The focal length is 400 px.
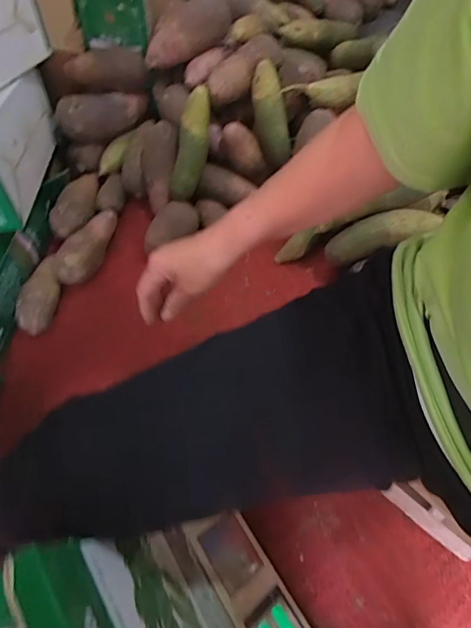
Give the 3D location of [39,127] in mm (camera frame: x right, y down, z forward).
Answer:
(-360, -343, 731)

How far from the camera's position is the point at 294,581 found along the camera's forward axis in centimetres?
53.9

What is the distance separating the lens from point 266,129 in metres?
0.750

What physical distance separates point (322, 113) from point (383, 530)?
68.3cm

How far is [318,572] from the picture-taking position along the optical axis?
0.547 m

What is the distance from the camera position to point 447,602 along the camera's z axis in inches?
20.71

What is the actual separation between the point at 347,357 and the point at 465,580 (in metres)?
0.409

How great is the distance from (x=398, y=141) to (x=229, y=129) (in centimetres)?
51.5

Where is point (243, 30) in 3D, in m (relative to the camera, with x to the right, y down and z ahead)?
(0.016, -0.552, 0.773)

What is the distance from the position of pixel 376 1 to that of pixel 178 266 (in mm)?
1127

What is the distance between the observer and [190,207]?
30.08 inches

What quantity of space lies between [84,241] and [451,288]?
2.033 ft

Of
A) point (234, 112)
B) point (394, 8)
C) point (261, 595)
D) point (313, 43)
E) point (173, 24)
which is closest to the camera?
point (261, 595)

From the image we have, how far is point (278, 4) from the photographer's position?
99.1cm

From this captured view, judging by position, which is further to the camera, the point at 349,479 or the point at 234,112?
the point at 234,112

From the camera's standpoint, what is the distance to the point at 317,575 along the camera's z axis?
54.5 centimetres

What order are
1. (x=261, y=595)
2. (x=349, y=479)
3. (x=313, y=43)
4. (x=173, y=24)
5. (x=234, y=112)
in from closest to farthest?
(x=349, y=479) → (x=261, y=595) → (x=173, y=24) → (x=234, y=112) → (x=313, y=43)

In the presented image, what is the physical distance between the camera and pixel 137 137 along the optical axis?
0.812 m

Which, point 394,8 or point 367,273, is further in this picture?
point 394,8

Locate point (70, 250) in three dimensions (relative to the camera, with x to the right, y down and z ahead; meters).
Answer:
(-0.292, -0.113, 0.704)

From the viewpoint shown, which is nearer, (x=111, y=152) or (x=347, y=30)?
(x=111, y=152)

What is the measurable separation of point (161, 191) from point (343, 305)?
1.726 ft

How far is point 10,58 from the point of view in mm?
664
